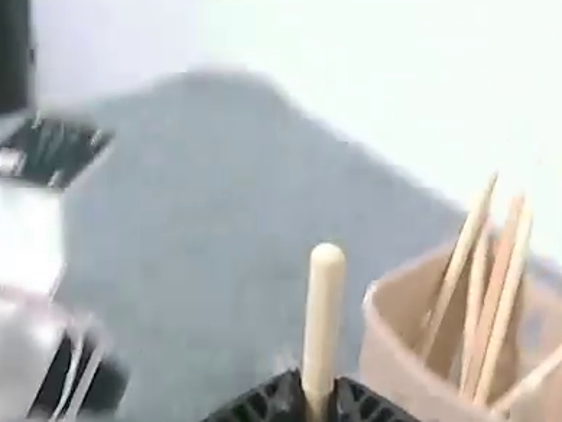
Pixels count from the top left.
Work out how far pixel (499, 109) is from pixel (250, 91). (in cm)
29.8

how far away is pixel (341, 9) from the camera in this shot
(in cm)
56.0

Report the depth value at pixel (184, 301). (in cm)
44.6

the depth at pixel (178, 195) in cm?
54.4

Tell me how far into the scene pixel (204, 125) sits, measured from the camera. (in cm)
64.3

